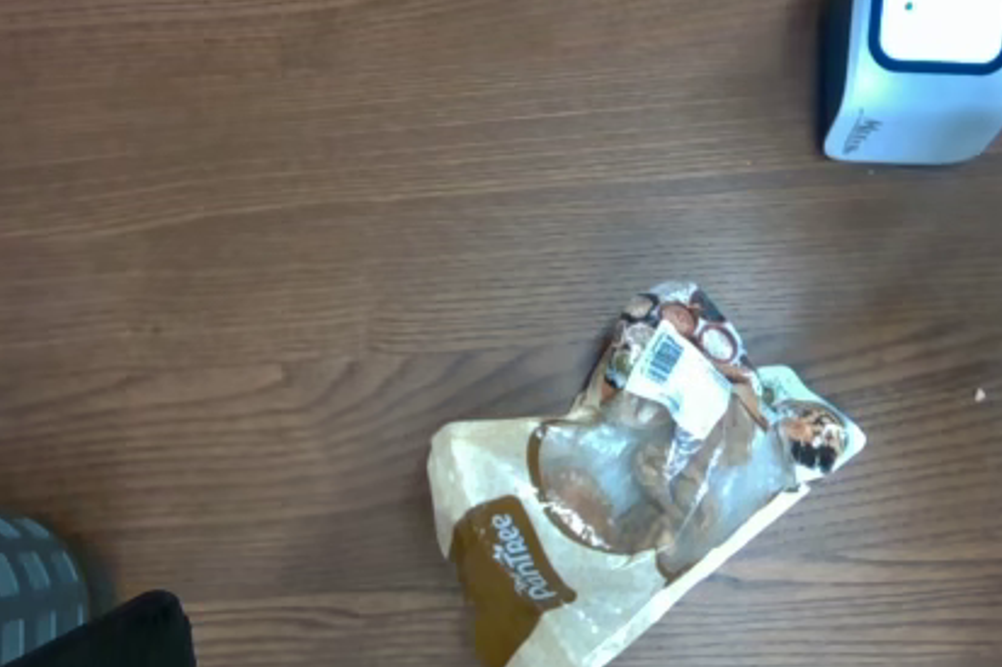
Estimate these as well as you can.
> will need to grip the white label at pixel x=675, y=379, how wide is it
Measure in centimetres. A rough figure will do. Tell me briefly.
3 cm, roughly.
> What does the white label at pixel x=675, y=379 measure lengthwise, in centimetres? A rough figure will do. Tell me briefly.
Looks like 5 cm.
